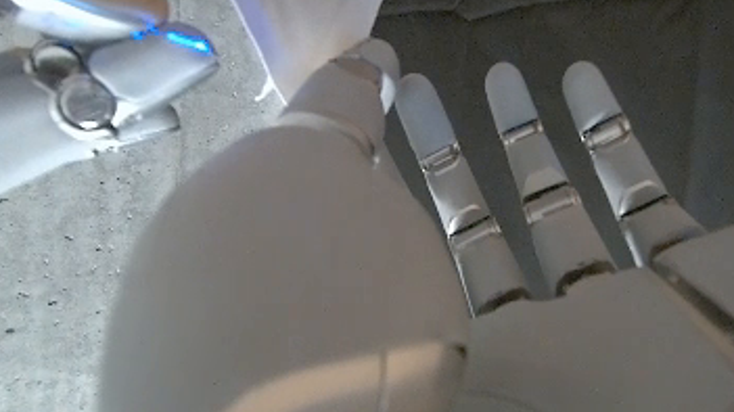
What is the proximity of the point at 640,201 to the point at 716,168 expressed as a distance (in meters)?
0.37

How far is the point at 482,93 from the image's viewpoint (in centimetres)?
58.5

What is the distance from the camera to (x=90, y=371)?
86.7cm

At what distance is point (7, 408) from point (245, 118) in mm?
539

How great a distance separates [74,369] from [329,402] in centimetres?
95.1

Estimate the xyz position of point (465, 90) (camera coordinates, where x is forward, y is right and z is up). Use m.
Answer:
(0.610, 0.135, 0.143)

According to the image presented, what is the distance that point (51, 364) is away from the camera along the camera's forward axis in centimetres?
82.9

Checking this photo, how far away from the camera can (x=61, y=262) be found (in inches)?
31.71

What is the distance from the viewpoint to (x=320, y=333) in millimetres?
49

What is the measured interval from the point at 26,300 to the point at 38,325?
0.04m

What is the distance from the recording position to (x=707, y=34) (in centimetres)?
37.0

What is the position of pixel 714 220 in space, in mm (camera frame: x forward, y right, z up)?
(380, 318, -13)

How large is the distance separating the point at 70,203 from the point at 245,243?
0.85 metres

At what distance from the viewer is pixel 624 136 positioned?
0.386 ft

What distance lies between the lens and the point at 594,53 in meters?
0.46

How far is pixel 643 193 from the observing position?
10.6 centimetres

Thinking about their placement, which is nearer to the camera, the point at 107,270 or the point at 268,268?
the point at 268,268

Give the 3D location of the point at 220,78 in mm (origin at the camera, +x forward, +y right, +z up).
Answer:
(885, -252, 212)

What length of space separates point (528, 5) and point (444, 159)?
0.47 m

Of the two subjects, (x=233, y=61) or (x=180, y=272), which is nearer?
(x=180, y=272)
